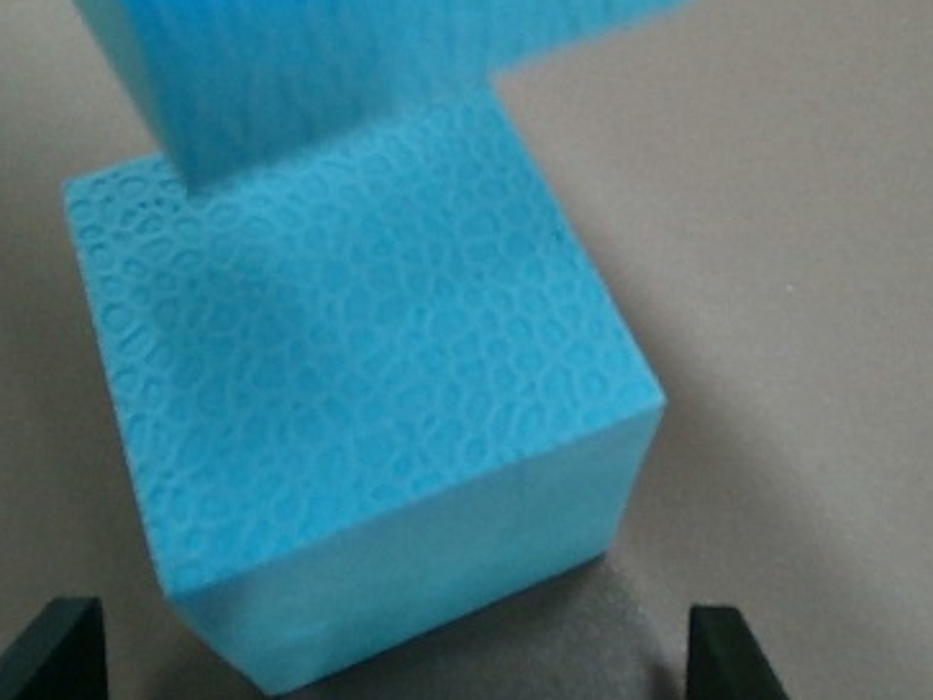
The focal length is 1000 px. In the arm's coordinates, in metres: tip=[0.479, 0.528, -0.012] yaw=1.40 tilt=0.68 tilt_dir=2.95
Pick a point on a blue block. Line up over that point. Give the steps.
Blue block: pixel (388, 396)
Going straight down, the gripper lands at: (404, 626)
Error right in the image ≈ 0.000 m
Error up in the image ≈ 0.010 m
Image right, in the arm's axes = (cos(yaw), sin(yaw)) = (cos(1.40), sin(1.40)) = (0.170, 0.985)
Image up, in the arm's axes = (-sin(yaw), cos(yaw)) = (-0.985, 0.170)
Move = error right * image right + error up * image up = 0.000 * (0.170, 0.985) + 0.010 * (-0.985, 0.170) = (-0.010, 0.002) m
New position = tip + move = (0.479, 0.528) + (-0.010, 0.002) = (0.469, 0.530) m
Length of the move = sqrt((-0.010)^2 + 0.002^2) = 0.010 m
Lined up already (within 0.02 m)? 0.010 < 0.02, so yes
